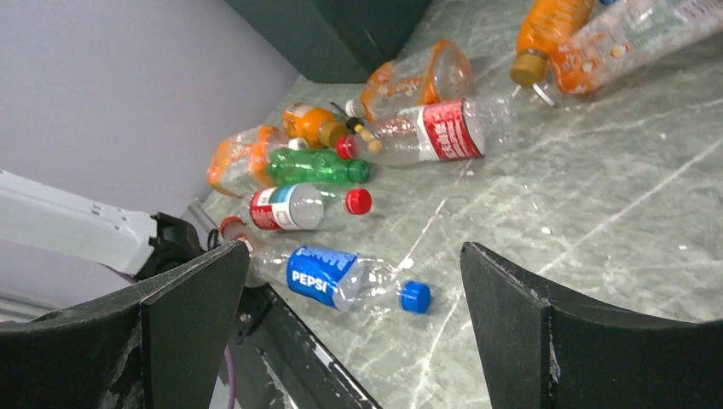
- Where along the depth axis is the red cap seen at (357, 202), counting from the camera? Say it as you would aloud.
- Four hundred thirty-nine millimetres.
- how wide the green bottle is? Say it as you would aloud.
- Forty-four millimetres.
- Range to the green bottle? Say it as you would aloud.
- Five hundred twenty-one millimetres.
